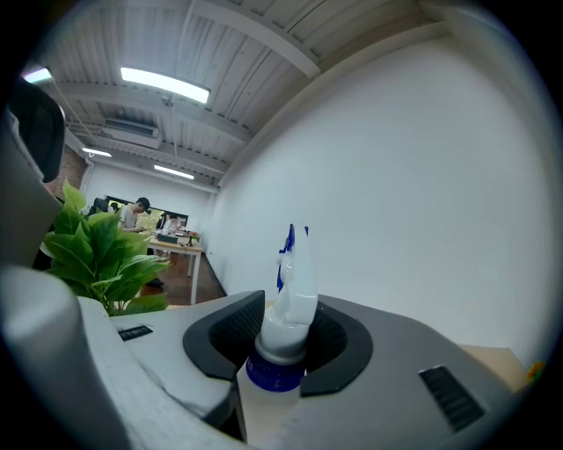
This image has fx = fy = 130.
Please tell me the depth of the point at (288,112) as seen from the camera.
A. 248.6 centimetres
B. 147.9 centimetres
B.
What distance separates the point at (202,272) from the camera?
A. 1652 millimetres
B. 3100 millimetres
B.
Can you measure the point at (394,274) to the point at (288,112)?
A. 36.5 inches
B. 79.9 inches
B.
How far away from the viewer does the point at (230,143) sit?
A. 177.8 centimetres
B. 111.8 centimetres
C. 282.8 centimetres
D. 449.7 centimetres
C.
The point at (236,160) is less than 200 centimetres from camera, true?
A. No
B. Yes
A.
